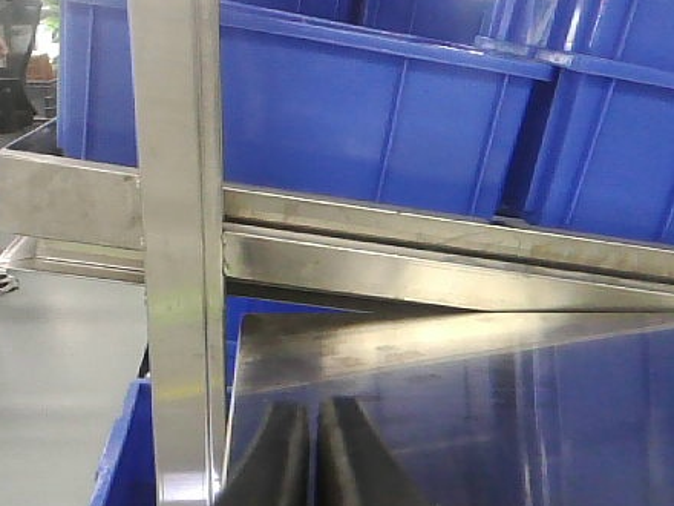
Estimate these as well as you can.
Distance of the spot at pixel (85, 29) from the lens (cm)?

68.7 centimetres

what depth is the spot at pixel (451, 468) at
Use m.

0.442 metres

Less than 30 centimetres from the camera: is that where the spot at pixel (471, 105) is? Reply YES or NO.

NO

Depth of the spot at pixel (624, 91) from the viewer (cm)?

70.4 centimetres

